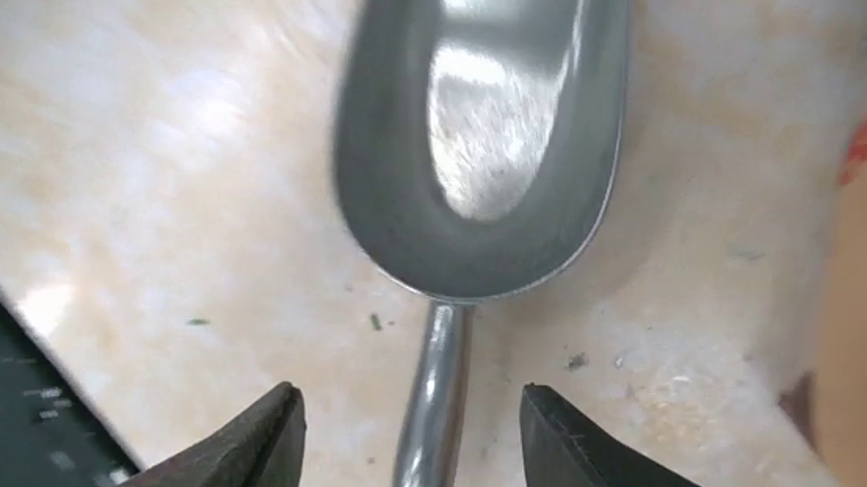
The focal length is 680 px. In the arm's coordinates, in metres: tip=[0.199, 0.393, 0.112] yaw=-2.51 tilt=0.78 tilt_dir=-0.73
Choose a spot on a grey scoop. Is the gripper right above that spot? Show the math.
Grey scoop: pixel (482, 90)
Where the gripper would land: (455, 355)
Error right in the picture ≈ 0.003 m
Error up in the picture ≈ 0.083 m
Picture right, in the arm's axes = (cos(yaw), sin(yaw)) = (cos(-2.51), sin(-2.51)) = (-0.807, -0.590)
Picture up, in the arm's axes = (-sin(yaw), cos(yaw)) = (0.590, -0.807)
Move = error right · picture right + error up · picture up = 0.003 · (-0.807, -0.590) + 0.083 · (0.590, -0.807) = (0.047, -0.069) m
New position = tip + move = (0.199, 0.393) + (0.047, -0.069) = (0.246, 0.324) m
Distance to move = √(0.047² + (-0.069)²) = 0.083 m
Lined up (within 0.02 m)? 0.083 ≥ 0.02, so no
